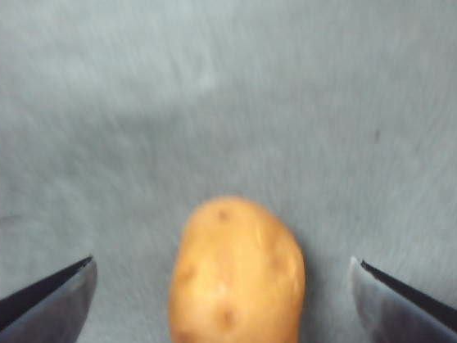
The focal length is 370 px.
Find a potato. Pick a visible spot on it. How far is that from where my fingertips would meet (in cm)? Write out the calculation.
Where the fingertips would meet: pixel (229, 266), depth ≈ 13.4 cm
Potato: pixel (237, 291), depth ≈ 15.1 cm
Forward = object depth - fingertip depth = 15.1 - 13.4 = 1.7 cm
Right of the fingertips ≈ 0.3 cm
Down from the fingertips ≈ 1.3 cm
Distance = sqrt(forward^2 + right^2 + down^2) = sqrt(1.7^2 + 0.3^2 + 1.3^2) = 2.2 cm
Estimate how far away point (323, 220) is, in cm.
22.3
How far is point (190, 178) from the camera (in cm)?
23.6
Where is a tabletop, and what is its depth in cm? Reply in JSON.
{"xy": [289, 106], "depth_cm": 26.0}
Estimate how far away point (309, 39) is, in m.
0.29
